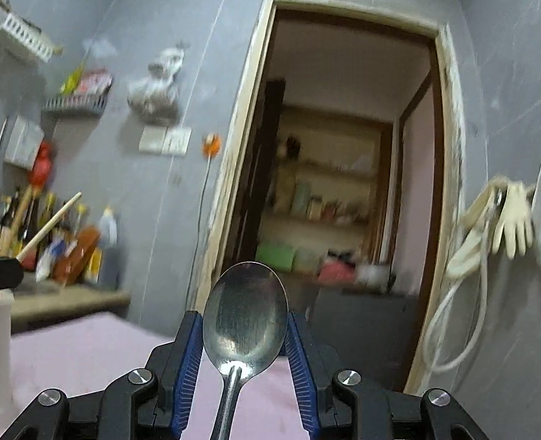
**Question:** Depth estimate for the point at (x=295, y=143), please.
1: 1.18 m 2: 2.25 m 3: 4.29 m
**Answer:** 2

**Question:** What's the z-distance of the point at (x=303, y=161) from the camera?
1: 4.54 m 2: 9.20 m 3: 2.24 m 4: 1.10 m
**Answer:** 3

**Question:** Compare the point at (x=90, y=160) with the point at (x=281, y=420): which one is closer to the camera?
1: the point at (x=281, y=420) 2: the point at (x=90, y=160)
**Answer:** 1

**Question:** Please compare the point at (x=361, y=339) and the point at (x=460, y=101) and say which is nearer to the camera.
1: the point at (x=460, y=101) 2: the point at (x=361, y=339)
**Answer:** 1

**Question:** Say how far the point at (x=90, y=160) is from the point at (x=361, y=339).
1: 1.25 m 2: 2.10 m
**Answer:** 1

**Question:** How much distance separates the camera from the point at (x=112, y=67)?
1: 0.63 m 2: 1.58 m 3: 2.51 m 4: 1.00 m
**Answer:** 4

